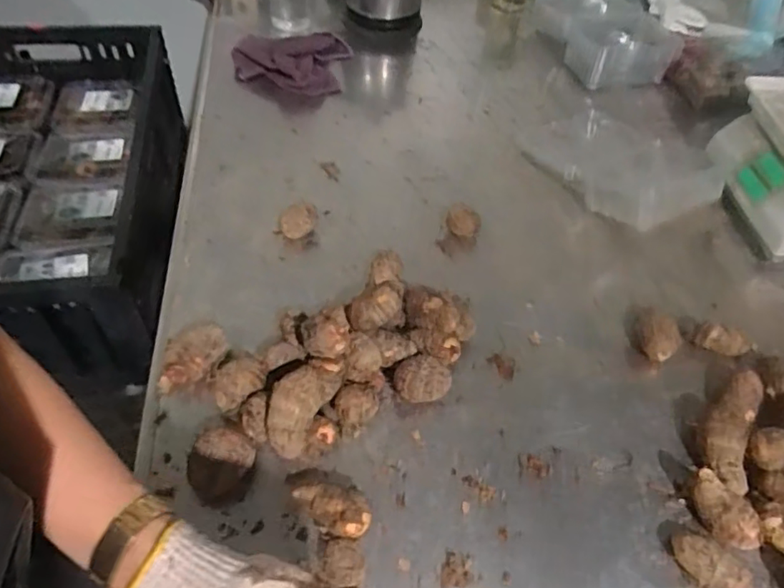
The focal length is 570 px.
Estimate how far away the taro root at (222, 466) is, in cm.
53.3
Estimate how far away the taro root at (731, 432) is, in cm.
59.7
